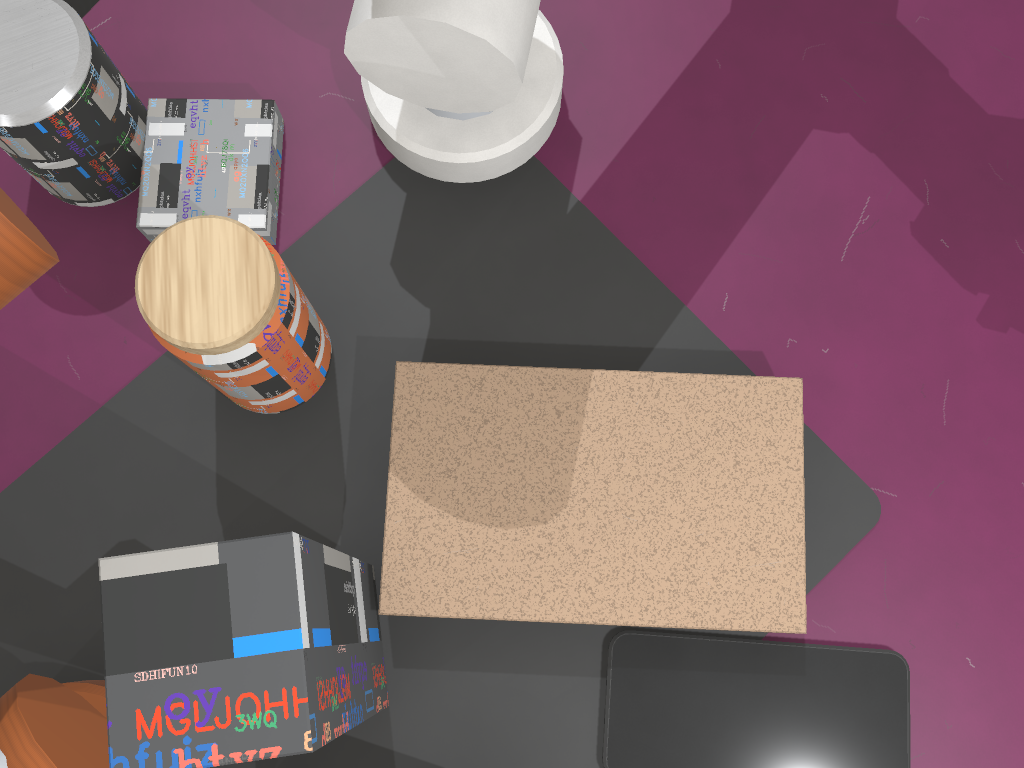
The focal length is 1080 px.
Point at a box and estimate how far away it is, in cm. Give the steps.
Pixel: (211, 163)
Edges: (142, 168), (280, 173)
Span in pixels = √((280 - 142)² + (173 - 168)²) = 138 px
Actual span ≈ 7.5 cm
Distance from the camera = focal length · actual span / span in pixels = 1080 · 7.5 / 138 = 58.7 cm
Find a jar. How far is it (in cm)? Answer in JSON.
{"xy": [233, 313], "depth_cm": 46.2}
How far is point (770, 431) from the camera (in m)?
0.549
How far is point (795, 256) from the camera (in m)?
0.613
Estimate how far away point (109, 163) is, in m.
0.583
